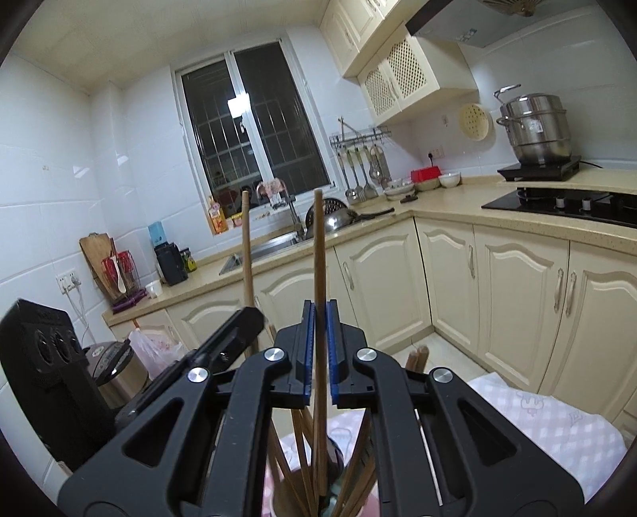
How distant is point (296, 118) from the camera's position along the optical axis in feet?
5.155

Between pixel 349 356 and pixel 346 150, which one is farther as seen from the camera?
pixel 346 150

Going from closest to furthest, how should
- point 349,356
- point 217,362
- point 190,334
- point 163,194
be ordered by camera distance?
point 349,356 → point 217,362 → point 190,334 → point 163,194

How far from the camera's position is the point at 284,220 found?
1582mm

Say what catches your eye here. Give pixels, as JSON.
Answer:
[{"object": "holder", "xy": [287, 493]}]

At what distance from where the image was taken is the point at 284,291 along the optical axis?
1.070 metres

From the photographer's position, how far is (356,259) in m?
1.120

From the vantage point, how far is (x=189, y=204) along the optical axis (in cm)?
142.6

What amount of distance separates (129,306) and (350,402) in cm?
139.3

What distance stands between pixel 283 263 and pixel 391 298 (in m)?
0.572

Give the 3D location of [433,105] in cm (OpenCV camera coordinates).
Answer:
(66.8, -82.8, 117.5)

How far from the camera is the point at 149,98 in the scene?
1.211 meters

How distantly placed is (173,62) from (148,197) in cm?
108.7

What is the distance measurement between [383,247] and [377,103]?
3.341 ft

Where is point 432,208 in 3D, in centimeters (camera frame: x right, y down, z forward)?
(49.6, -16.2, 101.3)

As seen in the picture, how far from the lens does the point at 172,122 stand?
1.307 meters

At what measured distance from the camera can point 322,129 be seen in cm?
155.9
